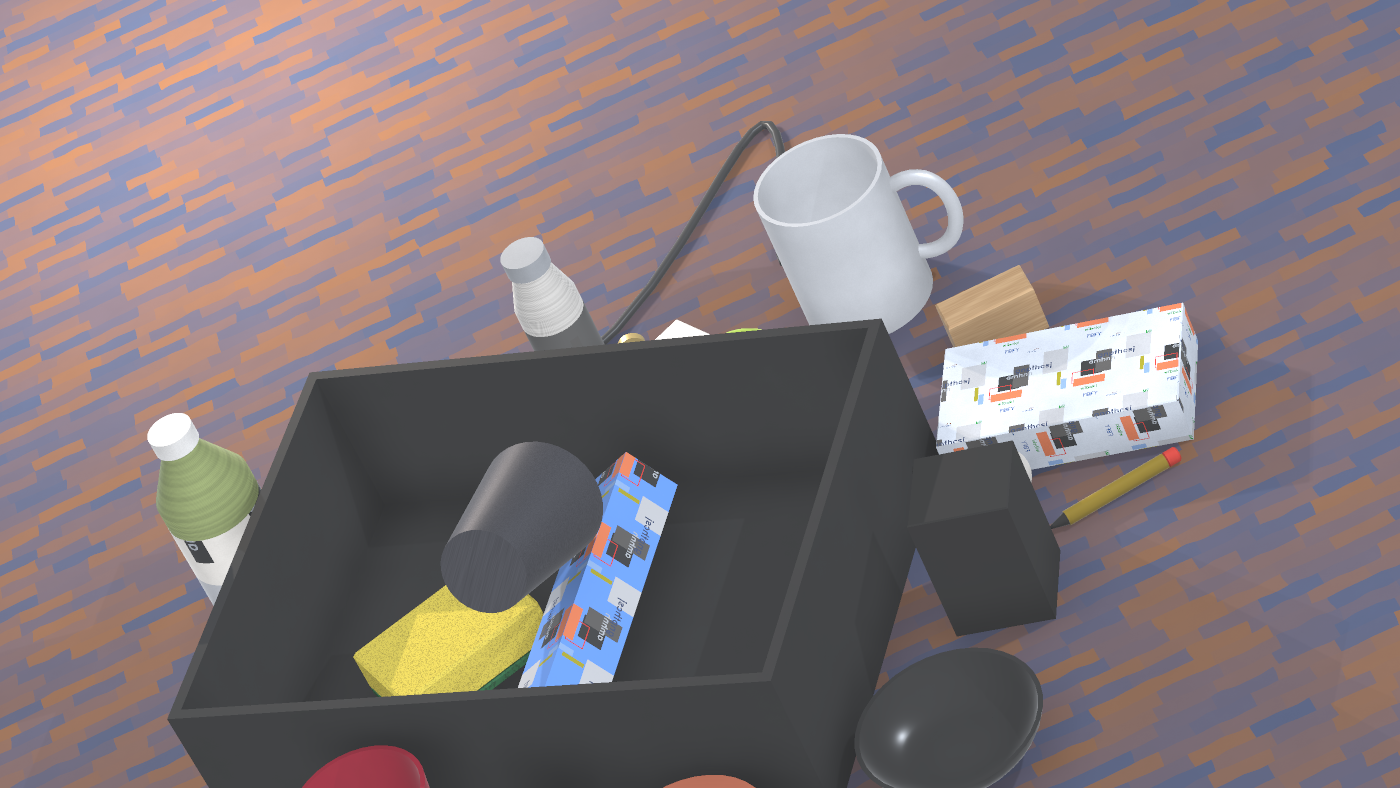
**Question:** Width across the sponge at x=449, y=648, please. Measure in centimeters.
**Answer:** About 11 cm

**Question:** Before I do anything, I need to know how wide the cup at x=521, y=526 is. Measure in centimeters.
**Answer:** About 7 cm

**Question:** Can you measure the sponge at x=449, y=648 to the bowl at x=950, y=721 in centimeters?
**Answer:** About 34 cm

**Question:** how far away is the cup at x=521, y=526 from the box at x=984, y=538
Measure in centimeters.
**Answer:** About 28 cm

